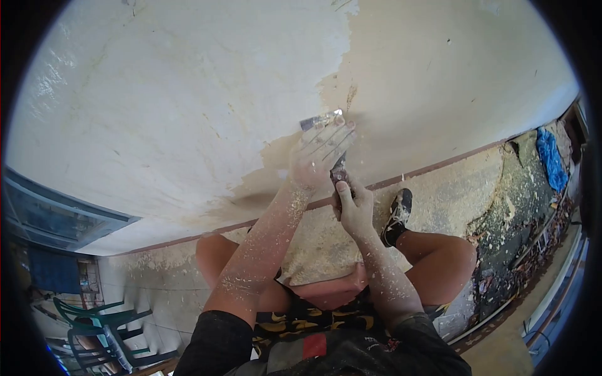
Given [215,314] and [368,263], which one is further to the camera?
[368,263]

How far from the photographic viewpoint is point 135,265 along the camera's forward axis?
1.005m

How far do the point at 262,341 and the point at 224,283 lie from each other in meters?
0.250

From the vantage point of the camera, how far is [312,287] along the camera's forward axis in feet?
1.945

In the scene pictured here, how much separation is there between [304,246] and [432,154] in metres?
0.635

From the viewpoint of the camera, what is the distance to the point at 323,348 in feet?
0.706

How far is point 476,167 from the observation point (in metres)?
0.699

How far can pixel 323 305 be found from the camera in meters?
0.524

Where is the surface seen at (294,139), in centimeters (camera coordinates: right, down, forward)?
(-1.1, -7.9, 30.4)

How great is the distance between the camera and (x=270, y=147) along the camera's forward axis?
31.1 centimetres

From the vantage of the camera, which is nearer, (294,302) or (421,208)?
(294,302)

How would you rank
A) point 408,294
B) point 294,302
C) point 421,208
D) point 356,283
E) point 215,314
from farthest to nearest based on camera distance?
point 421,208, point 356,283, point 294,302, point 408,294, point 215,314

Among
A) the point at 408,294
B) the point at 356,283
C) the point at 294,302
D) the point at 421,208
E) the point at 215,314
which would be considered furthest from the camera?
the point at 421,208

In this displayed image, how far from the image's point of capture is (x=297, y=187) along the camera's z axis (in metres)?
0.318

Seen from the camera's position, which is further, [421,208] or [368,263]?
[421,208]

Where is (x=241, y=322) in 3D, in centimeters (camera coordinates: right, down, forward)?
(-8.1, 18.1, 20.5)

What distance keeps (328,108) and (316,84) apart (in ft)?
0.174

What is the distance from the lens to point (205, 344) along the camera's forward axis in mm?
159

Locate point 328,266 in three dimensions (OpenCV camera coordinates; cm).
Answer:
(11.7, 32.7, 76.7)

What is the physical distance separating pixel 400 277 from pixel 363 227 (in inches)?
5.19

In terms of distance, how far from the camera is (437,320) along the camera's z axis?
577 millimetres

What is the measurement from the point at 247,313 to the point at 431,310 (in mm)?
372

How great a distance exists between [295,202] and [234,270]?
14.9 centimetres
